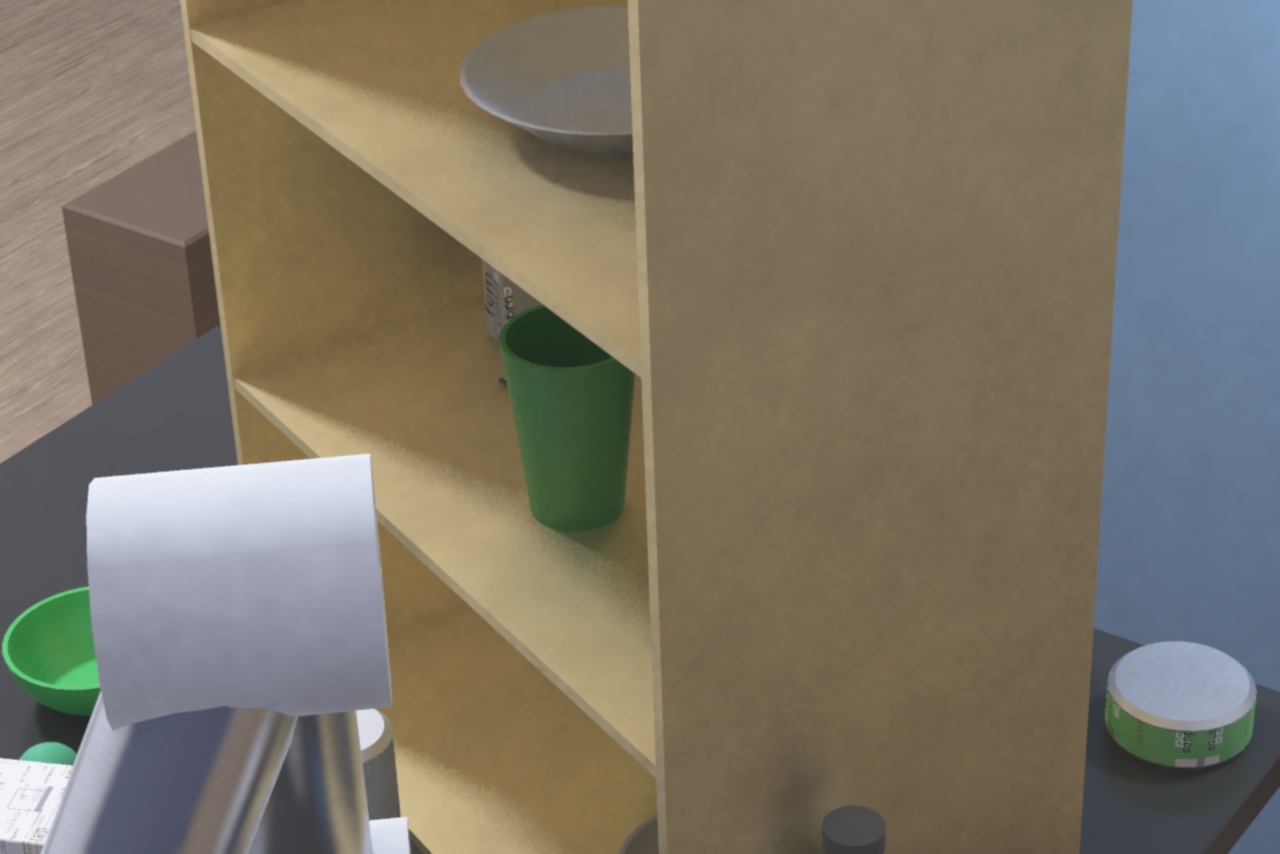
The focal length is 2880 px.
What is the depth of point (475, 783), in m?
1.652
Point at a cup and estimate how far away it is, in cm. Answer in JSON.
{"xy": [568, 420], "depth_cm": 144.1}
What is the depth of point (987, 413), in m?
1.329
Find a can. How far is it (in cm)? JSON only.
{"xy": [1180, 705], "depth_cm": 164.8}
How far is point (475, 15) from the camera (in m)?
1.520
